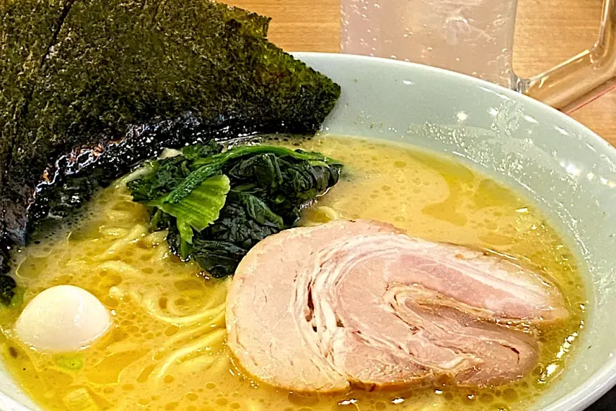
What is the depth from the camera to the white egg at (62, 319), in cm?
32.5
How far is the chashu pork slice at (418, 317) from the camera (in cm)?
33.0
